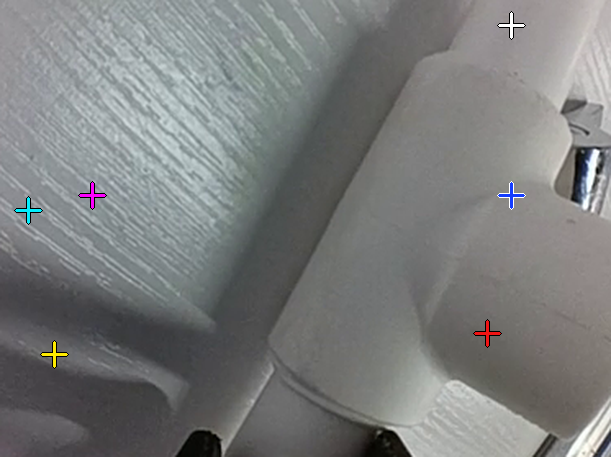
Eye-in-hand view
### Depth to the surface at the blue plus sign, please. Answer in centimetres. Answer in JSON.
{"result_cm": 8.0}

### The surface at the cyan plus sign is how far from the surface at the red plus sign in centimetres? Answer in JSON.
{"result_cm": 6.9}

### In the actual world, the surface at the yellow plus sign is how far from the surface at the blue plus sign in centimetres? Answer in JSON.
{"result_cm": 7.7}

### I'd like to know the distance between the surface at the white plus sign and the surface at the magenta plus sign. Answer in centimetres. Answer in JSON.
{"result_cm": 7.3}

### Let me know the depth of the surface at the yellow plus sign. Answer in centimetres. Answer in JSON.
{"result_cm": 8.4}

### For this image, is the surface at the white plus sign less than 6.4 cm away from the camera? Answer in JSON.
{"result": false}

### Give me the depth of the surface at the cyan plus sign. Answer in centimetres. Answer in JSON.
{"result_cm": 7.4}

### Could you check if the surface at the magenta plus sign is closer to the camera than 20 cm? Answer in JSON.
{"result": true}

